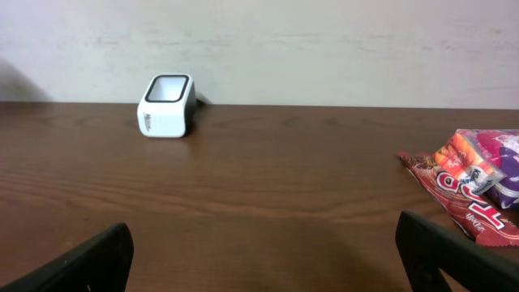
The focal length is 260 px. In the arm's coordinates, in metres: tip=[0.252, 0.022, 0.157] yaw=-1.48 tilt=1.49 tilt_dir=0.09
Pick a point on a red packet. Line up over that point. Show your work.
Red packet: pixel (485, 225)
Going straight down, the gripper lands: below the image
Gap right in the image ≈ 0.239 m
Gap up in the image ≈ 0.136 m
Image right, in the arm's axes = (cos(yaw), sin(yaw)) = (cos(-1.48), sin(-1.48)) = (0.091, -0.996)
Image up, in the arm's axes = (-sin(yaw), cos(yaw)) = (0.996, 0.091)
Move = gap right × image right + gap up × image up = 0.239 × (0.091, -0.996) + 0.136 × (0.996, 0.091) = (0.157, -0.226) m
New position = tip + move = (0.252, 0.022) + (0.157, -0.226) = (0.409, -0.204) m
Length of the move = √(0.157² + (-0.226)²) = 0.275 m
Already lined up (within 0.02 m)? 0.275 ≥ 0.02, so no
